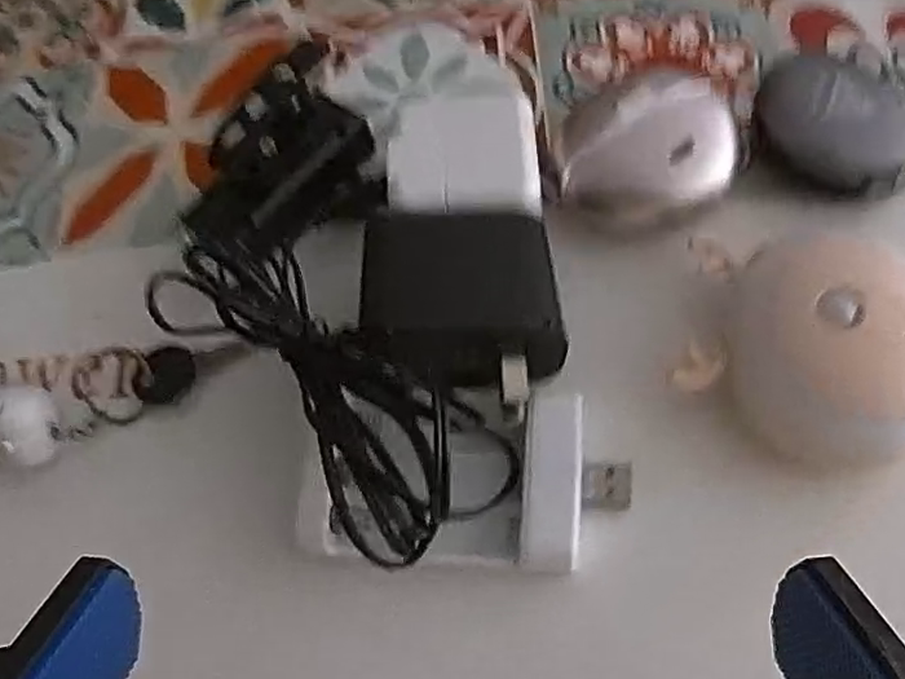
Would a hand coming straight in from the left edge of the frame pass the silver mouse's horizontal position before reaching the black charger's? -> no
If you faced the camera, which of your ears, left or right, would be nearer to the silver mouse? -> left
